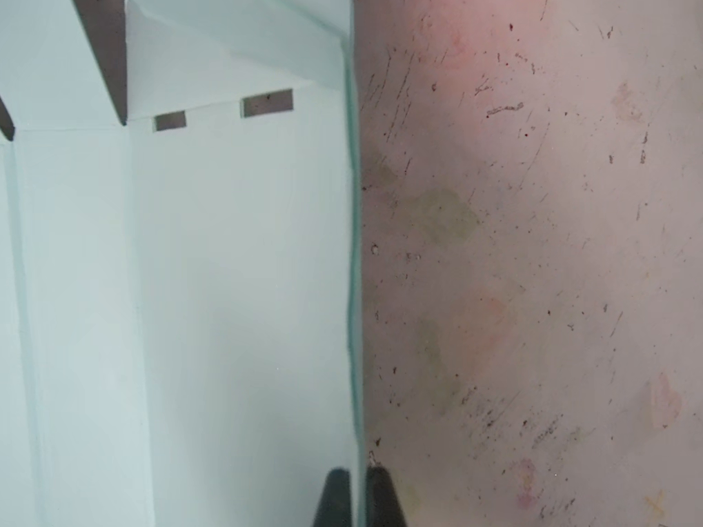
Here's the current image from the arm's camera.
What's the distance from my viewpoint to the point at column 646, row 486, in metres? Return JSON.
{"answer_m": 0.33}
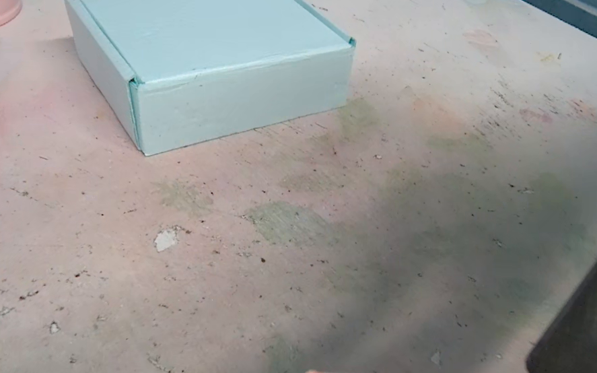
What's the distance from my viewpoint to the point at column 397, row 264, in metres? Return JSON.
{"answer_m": 0.23}
